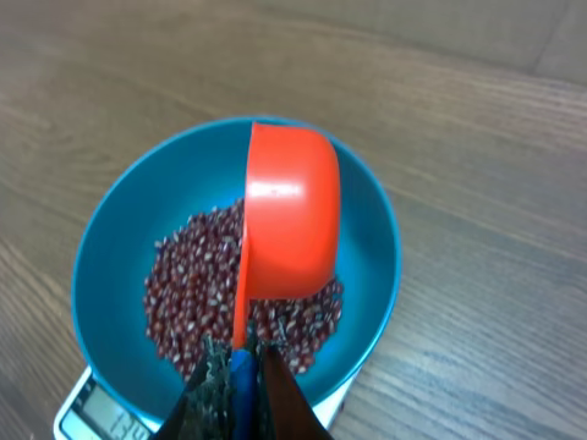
Along the tool axis, the blue bowl located at (185, 179) sits beyond the tool tip by 17.4 centimeters.
To be in line with the blue bowl located at (185, 179), the fingertips should slide 4.6 centimeters left.
